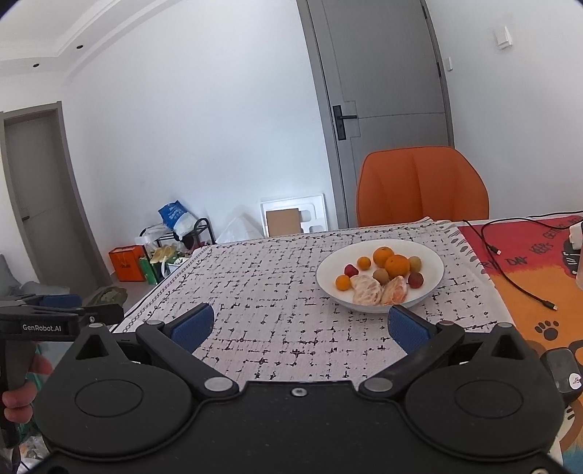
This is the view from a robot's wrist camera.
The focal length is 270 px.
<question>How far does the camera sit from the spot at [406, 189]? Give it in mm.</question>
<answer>862 mm</answer>
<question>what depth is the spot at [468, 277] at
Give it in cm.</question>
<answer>38.4 cm</answer>
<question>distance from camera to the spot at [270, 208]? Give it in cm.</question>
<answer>195.9 cm</answer>
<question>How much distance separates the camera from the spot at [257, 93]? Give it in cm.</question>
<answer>166.9 cm</answer>
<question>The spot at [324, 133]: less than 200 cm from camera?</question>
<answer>yes</answer>
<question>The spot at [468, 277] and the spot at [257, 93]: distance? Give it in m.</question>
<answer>1.773 m</answer>
